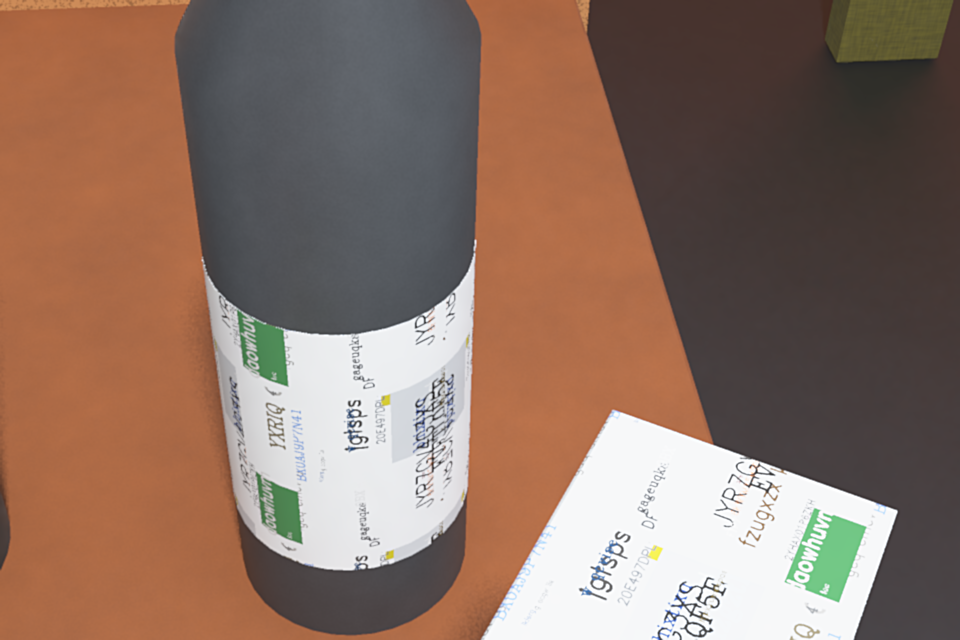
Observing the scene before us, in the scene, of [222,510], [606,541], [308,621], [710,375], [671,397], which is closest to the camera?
[606,541]

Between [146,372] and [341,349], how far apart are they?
0.226m

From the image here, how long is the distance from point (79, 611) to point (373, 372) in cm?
17.9

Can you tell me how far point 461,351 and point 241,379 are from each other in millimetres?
72

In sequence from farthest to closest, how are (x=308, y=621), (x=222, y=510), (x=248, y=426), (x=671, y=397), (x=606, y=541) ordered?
(x=671, y=397), (x=222, y=510), (x=308, y=621), (x=248, y=426), (x=606, y=541)

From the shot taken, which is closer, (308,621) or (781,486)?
(781,486)

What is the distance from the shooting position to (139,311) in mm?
675

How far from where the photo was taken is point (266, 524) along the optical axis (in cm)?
51.8

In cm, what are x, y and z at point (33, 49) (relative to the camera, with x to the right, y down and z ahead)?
(-25.4, -15.4, 83.2)

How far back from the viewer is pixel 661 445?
0.321 metres

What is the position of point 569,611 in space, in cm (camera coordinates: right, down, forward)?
(1.8, 5.7, 28.8)

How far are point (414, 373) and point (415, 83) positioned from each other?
4.20 inches

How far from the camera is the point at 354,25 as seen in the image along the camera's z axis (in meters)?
0.384

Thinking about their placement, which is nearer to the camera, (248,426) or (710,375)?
(248,426)

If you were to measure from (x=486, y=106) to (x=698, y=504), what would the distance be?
1.703ft

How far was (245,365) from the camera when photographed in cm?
46.5

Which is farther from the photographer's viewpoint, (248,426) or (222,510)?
(222,510)

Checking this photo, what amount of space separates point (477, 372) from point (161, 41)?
0.321 metres

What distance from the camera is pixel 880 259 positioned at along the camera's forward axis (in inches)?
66.40

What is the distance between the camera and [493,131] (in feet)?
2.576

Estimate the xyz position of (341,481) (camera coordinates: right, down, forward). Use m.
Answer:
(-0.046, 0.054, 0.488)

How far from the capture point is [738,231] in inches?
67.60

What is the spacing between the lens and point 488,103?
80.4cm
